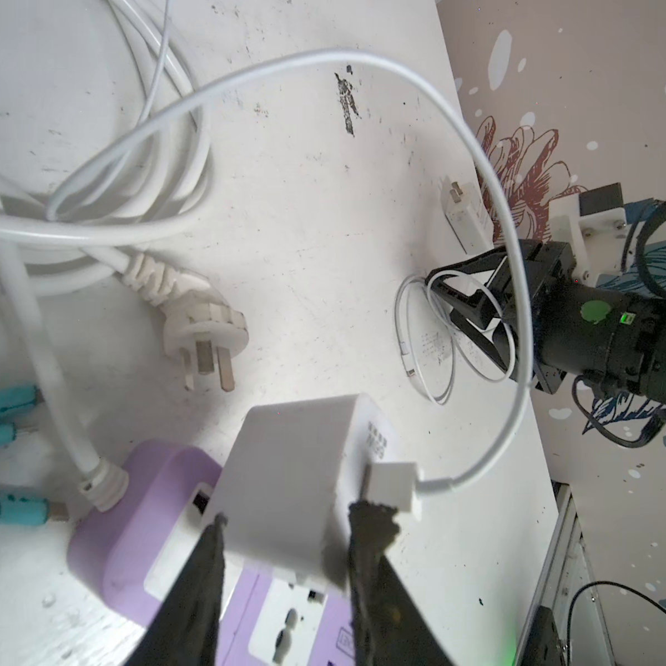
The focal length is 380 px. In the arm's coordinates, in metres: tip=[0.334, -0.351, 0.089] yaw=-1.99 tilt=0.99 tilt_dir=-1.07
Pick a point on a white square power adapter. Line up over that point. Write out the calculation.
White square power adapter: at (300, 472)
Spot straight below the gripper: (271, 539)
Offset right in the image: about 0.013 m
Offset up in the image: about 0.015 m
Image right, in the arm's axes = (cos(yaw), sin(yaw)) = (cos(-1.99), sin(-1.99)) = (-0.407, -0.913)
Image up, in the arm's axes = (-sin(yaw), cos(yaw)) = (0.913, -0.407)
Move = offset right * image right + offset up * image up = 0.013 * (-0.407, -0.913) + 0.015 * (0.913, -0.407) = (0.008, -0.018) m
Goal = tip + move = (0.334, -0.351) + (0.008, -0.018) = (0.342, -0.369) m
Distance to move = sqrt(0.008^2 + (-0.018)^2) = 0.01970 m
Lined up before the move (within 0.02 m)? 0.01970 < 0.02, so yes
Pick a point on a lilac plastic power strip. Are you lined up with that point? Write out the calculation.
Lilac plastic power strip: at (121, 554)
Spot straight below the gripper: (271, 539)
Offset right in the image: about -0.020 m
Offset up in the image: about -0.008 m
Image right, in the arm's axes = (cos(yaw), sin(yaw)) = (cos(-1.99), sin(-1.99)) = (-0.407, -0.913)
Image up, in the arm's axes = (-sin(yaw), cos(yaw)) = (0.913, -0.407)
Move = offset right * image right + offset up * image up = -0.020 * (-0.407, -0.913) + (-0.008) * (0.913, -0.407) = (0.001, 0.022) m
Goal = tip + move = (0.334, -0.351) + (0.001, 0.022) = (0.335, -0.329) m
Distance to move = sqrt(0.001^2 + 0.022^2) = 0.022 m
Lined up (within 0.02 m)? 0.022 >= 0.02, so no
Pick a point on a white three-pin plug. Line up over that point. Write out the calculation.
White three-pin plug: at (207, 334)
Spot straight below the gripper: (271, 539)
Offset right in the image: about 0.007 m, after correcting for the viewing angle (in raw pixels, the point is left of the landing spot)
Offset up in the image: about 0.060 m
Image right, in the arm's axes = (cos(yaw), sin(yaw)) = (cos(-1.99), sin(-1.99)) = (-0.407, -0.913)
Image up, in the arm's axes = (-sin(yaw), cos(yaw)) = (0.913, -0.407)
Move = offset right * image right + offset up * image up = 0.007 * (-0.407, -0.913) + 0.060 * (0.913, -0.407) = (0.052, -0.031) m
Goal = tip + move = (0.334, -0.351) + (0.052, -0.031) = (0.386, -0.382) m
Distance to move = sqrt(0.052^2 + (-0.031)^2) = 0.061 m
Lined up before the move (within 0.02 m)? 0.061 >= 0.02, so no
